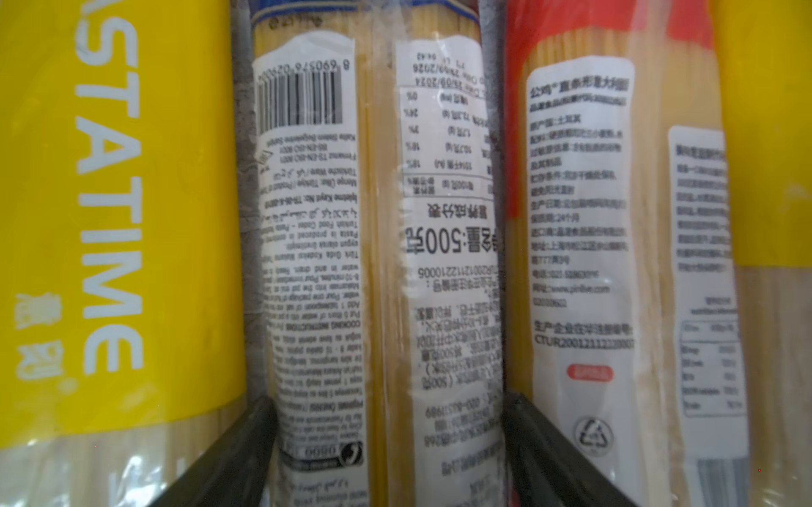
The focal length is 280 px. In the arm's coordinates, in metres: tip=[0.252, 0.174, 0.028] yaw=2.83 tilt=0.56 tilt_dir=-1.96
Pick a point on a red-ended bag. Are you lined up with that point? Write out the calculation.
Red-ended bag: at (584, 228)
Spot straight below the gripper: (382, 410)
Gap right in the picture ≈ 0.066 m
Gap up in the picture ≈ 0.056 m
Picture right, in the arm's axes = (cos(yaw), sin(yaw)) = (cos(2.83), sin(2.83)) = (-0.952, 0.307)
Picture up, in the arm's axes = (-sin(yaw), cos(yaw)) = (-0.307, -0.952)
Move = gap right × picture right + gap up × picture up = 0.066 × (-0.952, 0.307) + 0.056 × (-0.307, -0.952) = (-0.080, -0.033) m
Target = tip + move = (0.252, 0.174) + (-0.080, -0.033) = (0.172, 0.141) m
Distance to move = √((-0.080)² + (-0.033)²) = 0.087 m
Lined up (within 0.02 m)? 0.087 ≥ 0.02, so no
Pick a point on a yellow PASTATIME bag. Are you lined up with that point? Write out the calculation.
Yellow PASTATIME bag: at (110, 220)
Spot straight below the gripper: (382, 410)
Gap right in the picture ≈ -0.081 m
Gap up in the picture ≈ 0.058 m
Picture right, in the arm's axes = (cos(yaw), sin(yaw)) = (cos(2.83), sin(2.83)) = (-0.952, 0.307)
Picture up, in the arm's axes = (-sin(yaw), cos(yaw)) = (-0.307, -0.952)
Move = gap right × picture right + gap up × picture up = -0.081 × (-0.952, 0.307) + 0.058 × (-0.307, -0.952) = (0.059, -0.080) m
Target = tip + move = (0.252, 0.174) + (0.059, -0.080) = (0.311, 0.094) m
Distance to move = √(0.059² + (-0.080)²) = 0.099 m
Lined up (within 0.02 m)? 0.099 ≥ 0.02, so no
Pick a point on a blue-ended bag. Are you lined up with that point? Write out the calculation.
Blue-ended bag: at (377, 220)
Spot straight below the gripper: (382, 410)
Gap right in the picture ≈ -0.002 m
Gap up in the picture ≈ 0.059 m
Picture right, in the arm's axes = (cos(yaw), sin(yaw)) = (cos(2.83), sin(2.83)) = (-0.952, 0.307)
Picture up, in the arm's axes = (-sin(yaw), cos(yaw)) = (-0.307, -0.952)
Move = gap right × picture right + gap up × picture up = -0.002 × (-0.952, 0.307) + 0.059 × (-0.307, -0.952) = (-0.016, -0.057) m
Target = tip + move = (0.252, 0.174) + (-0.016, -0.057) = (0.236, 0.117) m
Distance to move = √((-0.016)² + (-0.057)²) = 0.059 m
Lined up (within 0.02 m)? 0.059 ≥ 0.02, so no
